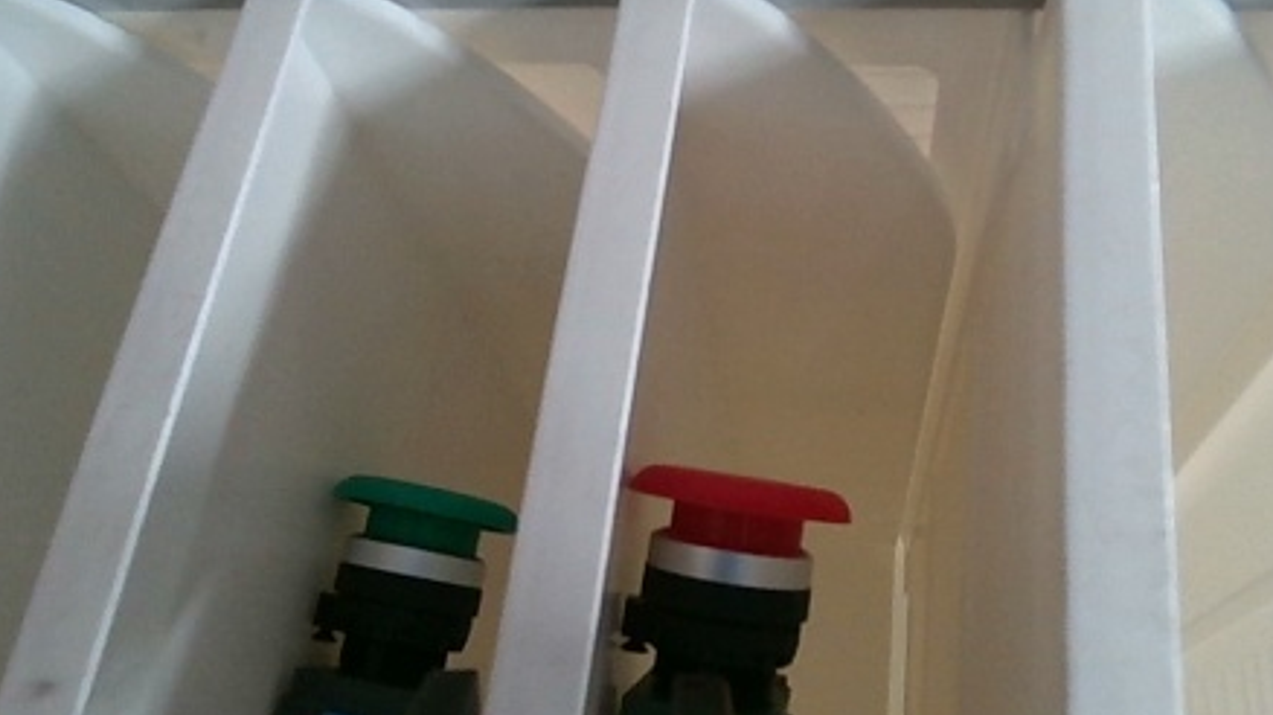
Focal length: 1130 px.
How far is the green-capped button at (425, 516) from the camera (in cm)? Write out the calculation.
Actual size ≈ 3.3 cm
Edge pixels: (339, 499), (493, 531)
Size in pixels = √((493 - 339)² + (531 - 499)²) = 157 px
Depth = focal length · actual size / size in pixels = 1130 · 3.3 / 157 = 23.8 cm
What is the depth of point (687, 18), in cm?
18.1
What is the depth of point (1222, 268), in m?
0.220
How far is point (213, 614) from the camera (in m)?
0.185
